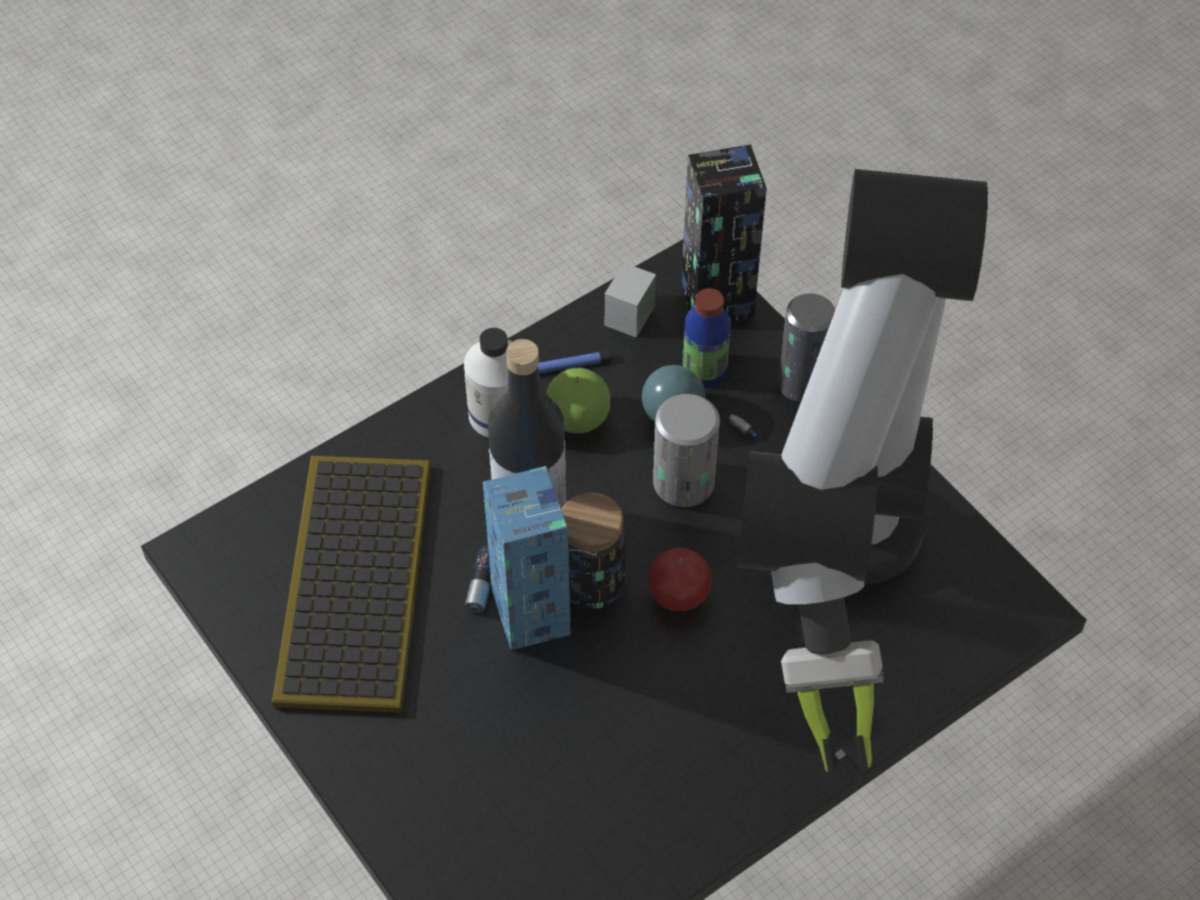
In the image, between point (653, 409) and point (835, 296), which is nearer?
point (653, 409)

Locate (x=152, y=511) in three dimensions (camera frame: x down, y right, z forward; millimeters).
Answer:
(96, -699, 3184)

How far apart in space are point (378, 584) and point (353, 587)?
0.086 ft

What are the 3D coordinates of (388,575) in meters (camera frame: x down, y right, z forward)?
(0.130, -0.220, 2.118)

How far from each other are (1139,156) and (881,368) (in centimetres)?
204.2

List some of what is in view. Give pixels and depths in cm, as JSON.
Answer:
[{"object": "box", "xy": [528, 557], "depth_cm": 195.2}, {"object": "bottle", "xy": [707, 338], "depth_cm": 220.6}]

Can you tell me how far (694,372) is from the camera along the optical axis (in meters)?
2.26

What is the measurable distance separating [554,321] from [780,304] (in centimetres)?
114.9

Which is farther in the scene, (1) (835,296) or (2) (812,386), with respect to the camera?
(1) (835,296)

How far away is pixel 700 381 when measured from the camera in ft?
7.28

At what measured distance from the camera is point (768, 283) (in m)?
3.45

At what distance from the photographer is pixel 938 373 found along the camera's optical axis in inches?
131.44

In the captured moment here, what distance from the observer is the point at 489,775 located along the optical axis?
2.01 metres

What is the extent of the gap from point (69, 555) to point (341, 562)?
1.15m

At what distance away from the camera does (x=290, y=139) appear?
3.64m

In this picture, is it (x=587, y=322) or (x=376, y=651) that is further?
(x=587, y=322)

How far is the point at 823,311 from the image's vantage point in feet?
7.12

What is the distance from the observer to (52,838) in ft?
9.41
